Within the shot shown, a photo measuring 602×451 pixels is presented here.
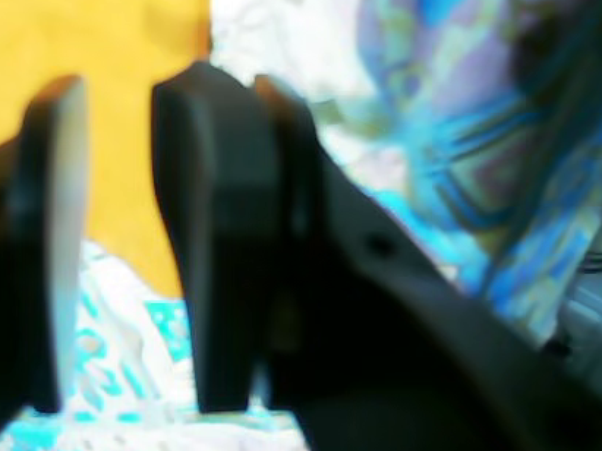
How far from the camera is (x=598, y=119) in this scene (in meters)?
0.22

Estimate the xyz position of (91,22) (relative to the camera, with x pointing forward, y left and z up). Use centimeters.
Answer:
(27.1, 7.4, 7.2)

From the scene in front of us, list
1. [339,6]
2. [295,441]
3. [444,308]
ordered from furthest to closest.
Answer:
[295,441]
[339,6]
[444,308]

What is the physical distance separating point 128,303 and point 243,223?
0.26 metres

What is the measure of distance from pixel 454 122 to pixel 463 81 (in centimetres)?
1.1

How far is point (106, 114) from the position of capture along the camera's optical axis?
0.29m

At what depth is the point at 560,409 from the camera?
7.0cm

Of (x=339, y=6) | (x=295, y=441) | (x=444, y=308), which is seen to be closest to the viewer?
(x=444, y=308)

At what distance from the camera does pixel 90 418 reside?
1.310ft

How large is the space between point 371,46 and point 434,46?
1.7 centimetres

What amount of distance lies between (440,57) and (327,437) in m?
0.13

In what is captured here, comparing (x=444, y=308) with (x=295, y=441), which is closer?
(x=444, y=308)

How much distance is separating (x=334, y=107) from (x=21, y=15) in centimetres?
14.2

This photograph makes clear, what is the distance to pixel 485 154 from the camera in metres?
0.21

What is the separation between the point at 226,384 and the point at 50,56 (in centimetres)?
23.0

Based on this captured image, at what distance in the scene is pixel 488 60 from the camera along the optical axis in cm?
19.8

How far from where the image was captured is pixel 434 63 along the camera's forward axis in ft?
0.68

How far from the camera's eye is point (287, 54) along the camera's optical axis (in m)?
0.23

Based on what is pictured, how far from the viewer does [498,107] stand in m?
0.20

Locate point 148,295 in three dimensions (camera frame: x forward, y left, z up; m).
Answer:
(0.322, 0.063, -0.028)

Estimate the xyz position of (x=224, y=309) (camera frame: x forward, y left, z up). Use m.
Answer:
(0.091, 0.009, -0.009)

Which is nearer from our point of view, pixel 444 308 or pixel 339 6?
pixel 444 308
